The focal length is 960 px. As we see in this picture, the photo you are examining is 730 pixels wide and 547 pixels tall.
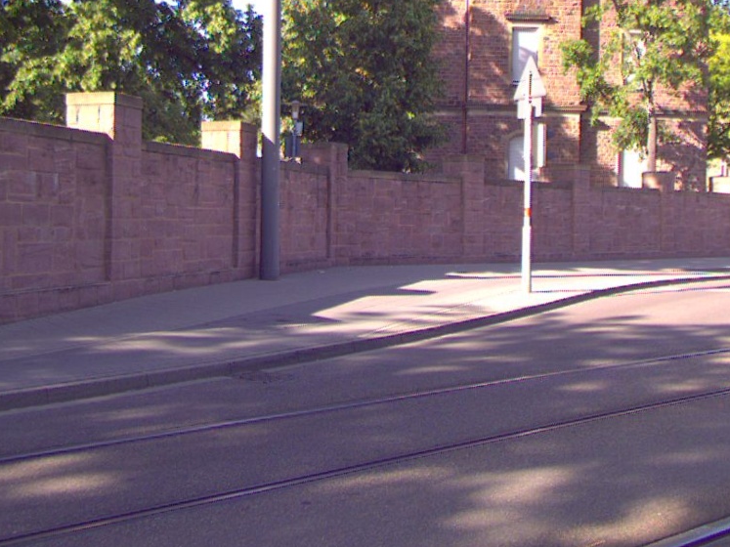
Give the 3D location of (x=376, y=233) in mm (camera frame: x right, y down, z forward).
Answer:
(238, -896, 22549)

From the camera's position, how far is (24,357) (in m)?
8.25

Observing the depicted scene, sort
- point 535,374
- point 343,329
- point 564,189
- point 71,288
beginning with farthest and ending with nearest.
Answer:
point 564,189 → point 71,288 → point 343,329 → point 535,374

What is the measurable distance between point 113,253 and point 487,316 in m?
5.21

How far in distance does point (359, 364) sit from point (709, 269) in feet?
57.4

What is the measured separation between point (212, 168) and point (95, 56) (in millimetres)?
17346

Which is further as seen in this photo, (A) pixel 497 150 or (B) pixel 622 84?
(A) pixel 497 150

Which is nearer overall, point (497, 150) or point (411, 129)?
point (411, 129)

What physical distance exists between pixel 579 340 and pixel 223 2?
2361 centimetres

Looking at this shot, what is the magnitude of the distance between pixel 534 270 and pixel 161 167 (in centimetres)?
933

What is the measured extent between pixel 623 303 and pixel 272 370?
831cm

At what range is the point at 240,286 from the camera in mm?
14337

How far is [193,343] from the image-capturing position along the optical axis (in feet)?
31.3

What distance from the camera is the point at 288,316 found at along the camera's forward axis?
11628 millimetres

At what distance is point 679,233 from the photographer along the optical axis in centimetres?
3278

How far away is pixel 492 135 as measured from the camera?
43.8 m

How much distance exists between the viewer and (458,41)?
44.0 m

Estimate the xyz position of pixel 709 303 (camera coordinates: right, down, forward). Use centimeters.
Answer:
(545, 43, 1593)

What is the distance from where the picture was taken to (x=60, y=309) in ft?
36.8

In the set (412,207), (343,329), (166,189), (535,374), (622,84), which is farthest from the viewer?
(622,84)

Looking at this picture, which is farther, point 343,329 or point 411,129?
point 411,129

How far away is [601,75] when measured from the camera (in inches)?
1771

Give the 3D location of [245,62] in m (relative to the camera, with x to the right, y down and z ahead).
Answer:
(-4.33, -7.37, 34.31)
